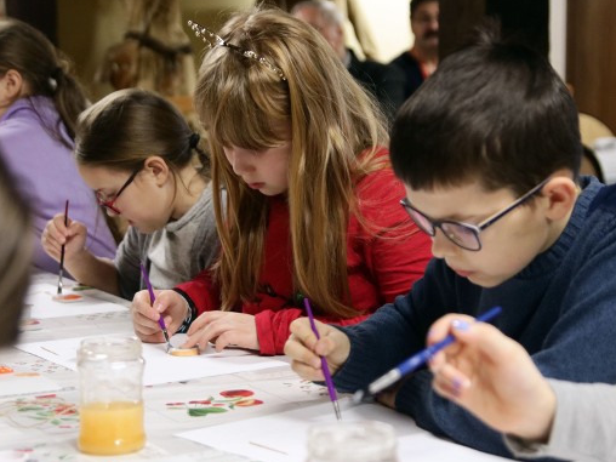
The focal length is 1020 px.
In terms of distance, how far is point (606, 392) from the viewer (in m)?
1.05

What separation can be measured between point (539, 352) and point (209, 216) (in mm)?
1132

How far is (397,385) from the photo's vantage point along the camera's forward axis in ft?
4.61

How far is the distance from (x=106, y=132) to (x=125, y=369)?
3.31ft

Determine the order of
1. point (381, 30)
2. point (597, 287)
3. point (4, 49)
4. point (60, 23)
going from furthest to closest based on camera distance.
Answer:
point (381, 30)
point (60, 23)
point (4, 49)
point (597, 287)

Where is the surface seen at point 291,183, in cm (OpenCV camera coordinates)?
(-3, -8, 182)

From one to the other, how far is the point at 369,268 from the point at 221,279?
0.36 meters

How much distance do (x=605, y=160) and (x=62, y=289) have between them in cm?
294

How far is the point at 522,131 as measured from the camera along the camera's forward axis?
1.22m

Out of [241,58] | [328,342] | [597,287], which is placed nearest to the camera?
[597,287]

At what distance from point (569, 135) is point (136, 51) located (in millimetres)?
4527

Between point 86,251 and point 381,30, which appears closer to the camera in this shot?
point 86,251

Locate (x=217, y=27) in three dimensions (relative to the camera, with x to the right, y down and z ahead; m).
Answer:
(-0.19, -0.43, 2.14)

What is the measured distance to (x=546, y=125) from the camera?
4.05 ft

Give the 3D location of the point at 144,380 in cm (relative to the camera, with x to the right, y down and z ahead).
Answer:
(-26, 24, 162)

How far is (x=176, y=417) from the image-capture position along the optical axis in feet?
4.62

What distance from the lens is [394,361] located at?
155cm

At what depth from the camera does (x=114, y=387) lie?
4.36 feet

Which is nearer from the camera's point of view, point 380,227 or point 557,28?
point 380,227

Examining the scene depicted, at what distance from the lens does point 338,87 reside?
73.1 inches

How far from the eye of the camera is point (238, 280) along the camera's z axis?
2016 millimetres

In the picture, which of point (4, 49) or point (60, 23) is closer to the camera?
point (4, 49)

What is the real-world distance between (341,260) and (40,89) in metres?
1.72
